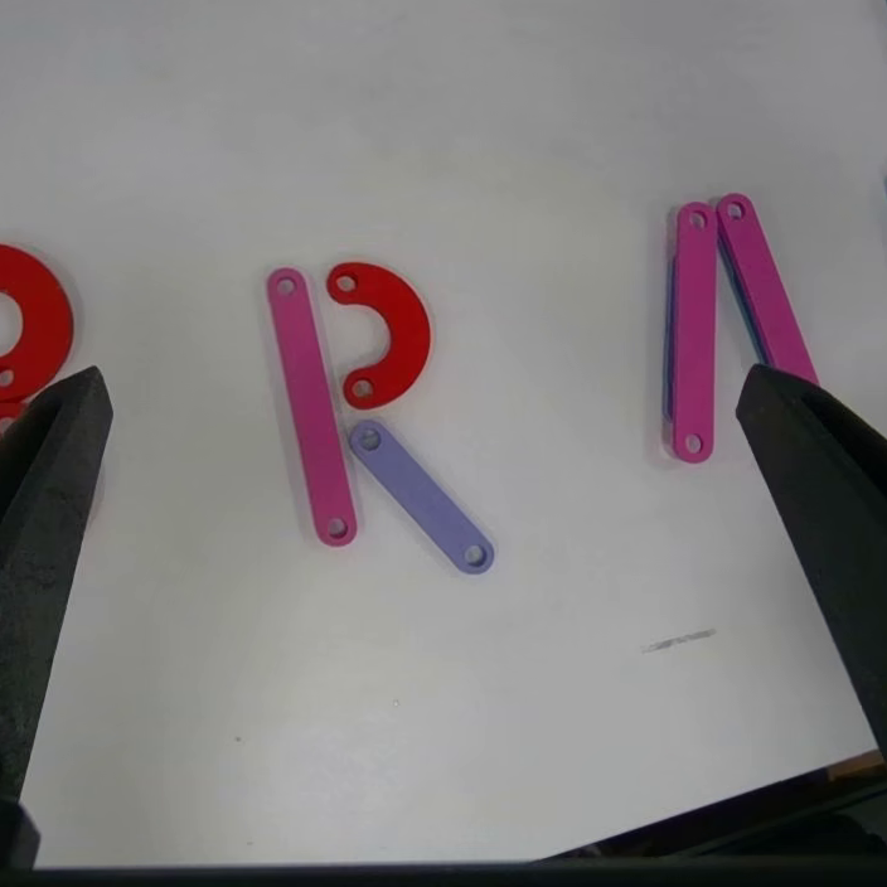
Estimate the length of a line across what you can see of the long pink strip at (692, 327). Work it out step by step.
Real span ≈ 13.0 cm
Edges: (691, 461), (694, 204)
Apparent span = √((694 - 691)² + (461 - 204)²) = 257 px
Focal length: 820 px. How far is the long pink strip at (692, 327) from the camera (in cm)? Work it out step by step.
Depth = focal length · real span / apparent span = 820 · 13.0 / 257 = 41.5 cm
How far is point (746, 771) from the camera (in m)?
0.374
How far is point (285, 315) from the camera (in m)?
0.373
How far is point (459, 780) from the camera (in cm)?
35.6
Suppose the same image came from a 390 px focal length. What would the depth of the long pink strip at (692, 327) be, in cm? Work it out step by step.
Depth = focal length · real span / apparent span = 390 · 13.0 / 257 = 19.7 cm
